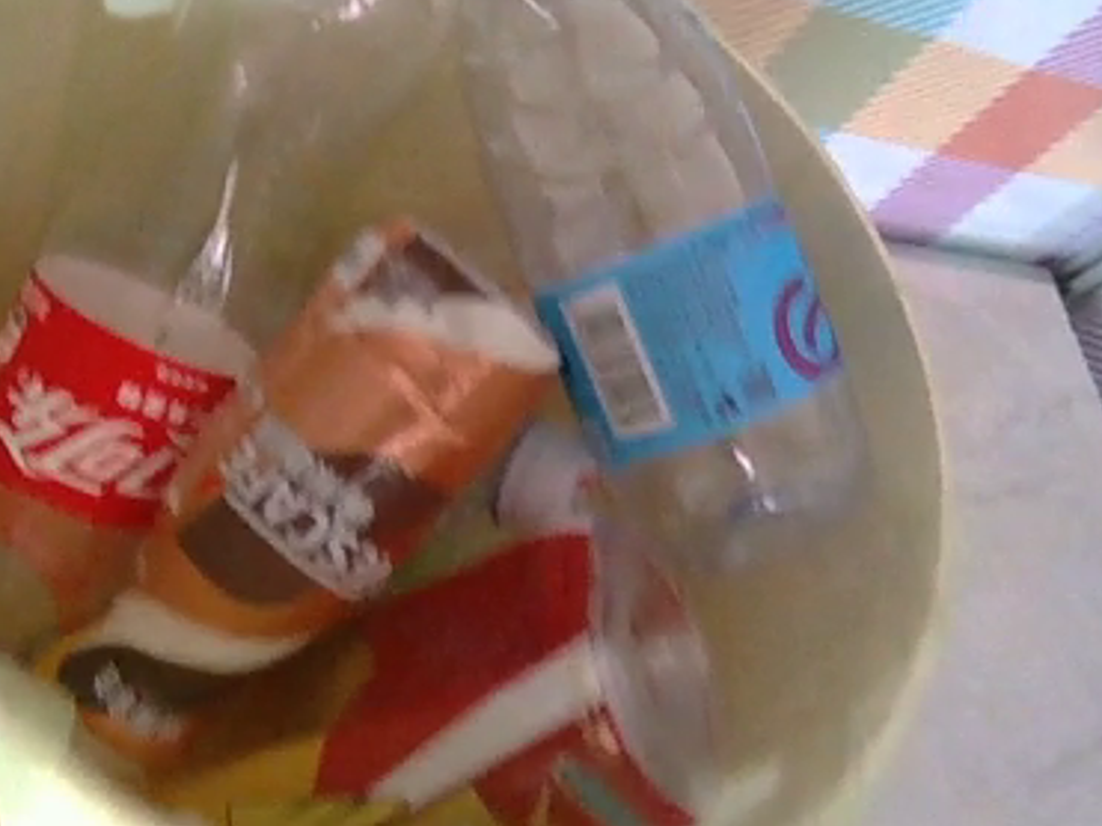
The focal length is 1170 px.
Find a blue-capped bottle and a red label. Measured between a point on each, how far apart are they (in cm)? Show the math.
Blue-capped bottle: pixel (657, 248), depth: about 28.1 cm
Red label: pixel (78, 417), depth: about 27.3 cm
Difference across the image: about 14.2 cm
Depth difference = 28.1 - 27.3 = 0.8 cm
Straight-line distance = sqrt(difference across the image^2 + depth difference^2) = sqrt(14.2^2 + 0.8^2) = 14.2 cm
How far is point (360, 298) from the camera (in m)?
0.267
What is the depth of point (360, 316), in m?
0.265
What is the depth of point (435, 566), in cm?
28.9
